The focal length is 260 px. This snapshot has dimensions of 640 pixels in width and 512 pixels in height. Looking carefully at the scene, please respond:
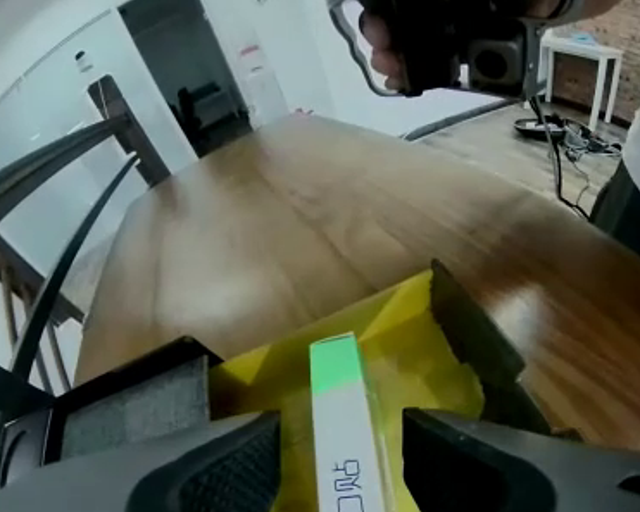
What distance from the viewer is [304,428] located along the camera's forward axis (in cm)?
14.0

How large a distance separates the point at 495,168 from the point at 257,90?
8.331 feet

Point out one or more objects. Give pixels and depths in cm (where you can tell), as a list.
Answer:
- yellow container [395,350]: 15.9 cm
- small package [352,505]
- wooden table [361,212]: 28.3 cm

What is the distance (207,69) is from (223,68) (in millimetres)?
216

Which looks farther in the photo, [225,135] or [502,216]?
[225,135]

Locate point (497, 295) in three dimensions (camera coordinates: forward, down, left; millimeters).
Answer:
(162, 26, -128)

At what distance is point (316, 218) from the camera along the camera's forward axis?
0.993ft

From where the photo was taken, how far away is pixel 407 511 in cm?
9.2

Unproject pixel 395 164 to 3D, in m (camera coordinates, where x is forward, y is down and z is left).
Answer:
(0.340, -0.126, -0.101)

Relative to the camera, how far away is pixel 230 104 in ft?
11.99

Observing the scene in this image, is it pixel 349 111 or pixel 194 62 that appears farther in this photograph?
pixel 194 62

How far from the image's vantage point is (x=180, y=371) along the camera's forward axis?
0.422 ft

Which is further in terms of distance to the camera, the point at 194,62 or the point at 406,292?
the point at 194,62

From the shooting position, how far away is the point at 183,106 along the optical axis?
338.5 centimetres

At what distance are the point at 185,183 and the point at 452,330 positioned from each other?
64.7 centimetres

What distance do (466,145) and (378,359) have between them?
212.6 centimetres

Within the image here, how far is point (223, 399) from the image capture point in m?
0.17

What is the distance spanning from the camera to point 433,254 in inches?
8.26
